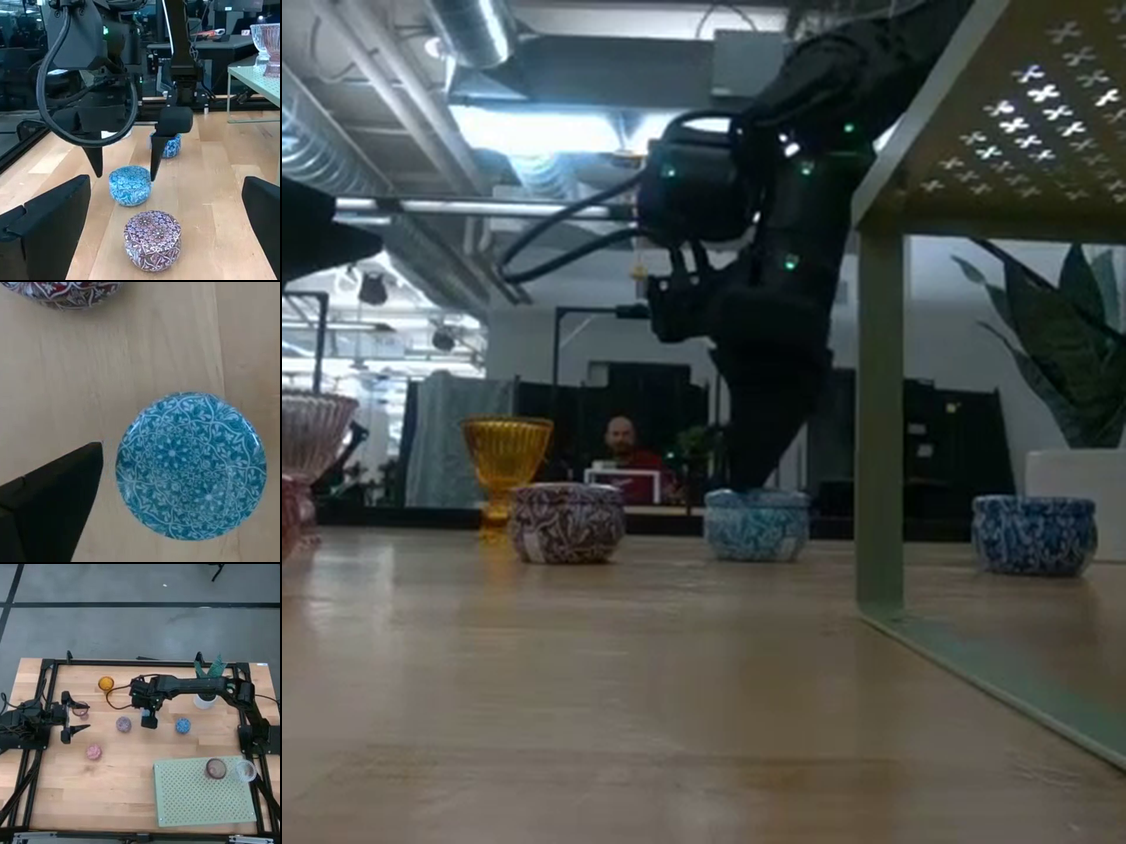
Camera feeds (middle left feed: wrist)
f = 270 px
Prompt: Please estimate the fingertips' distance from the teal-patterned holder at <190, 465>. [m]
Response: It measures 0.007 m.

